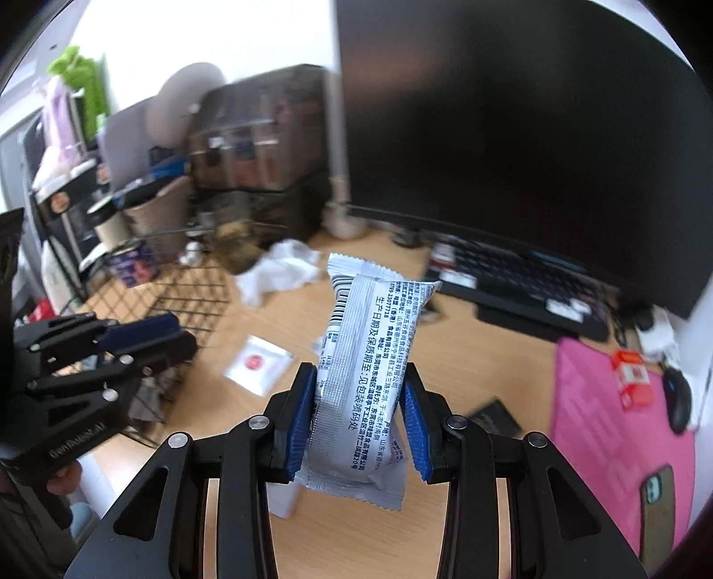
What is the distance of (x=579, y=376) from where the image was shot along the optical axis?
0.25 metres

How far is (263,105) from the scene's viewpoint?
0.33m

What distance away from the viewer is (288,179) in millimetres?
390

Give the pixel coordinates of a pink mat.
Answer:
(601, 422)

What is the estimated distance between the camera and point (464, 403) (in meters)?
0.25

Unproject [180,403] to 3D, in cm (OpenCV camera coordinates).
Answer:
(-20.2, 12.0, 25.6)

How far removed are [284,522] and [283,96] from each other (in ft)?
1.69

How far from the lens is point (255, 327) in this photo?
13.53 inches

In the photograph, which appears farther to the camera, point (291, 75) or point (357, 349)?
point (291, 75)

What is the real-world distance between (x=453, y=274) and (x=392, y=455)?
31.4cm

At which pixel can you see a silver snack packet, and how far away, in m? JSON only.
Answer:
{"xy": [369, 383], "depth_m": 0.103}

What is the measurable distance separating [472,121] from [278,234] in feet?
1.13

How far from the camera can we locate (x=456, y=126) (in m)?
0.22

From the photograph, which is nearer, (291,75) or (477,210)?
(477,210)

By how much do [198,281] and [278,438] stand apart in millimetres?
440

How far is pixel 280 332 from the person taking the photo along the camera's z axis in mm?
336

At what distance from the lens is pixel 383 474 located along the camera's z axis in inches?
3.89

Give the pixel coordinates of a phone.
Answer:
(659, 502)

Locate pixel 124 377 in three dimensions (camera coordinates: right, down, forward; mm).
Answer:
(-105, 35, 89)

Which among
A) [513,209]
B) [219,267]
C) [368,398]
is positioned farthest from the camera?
[219,267]
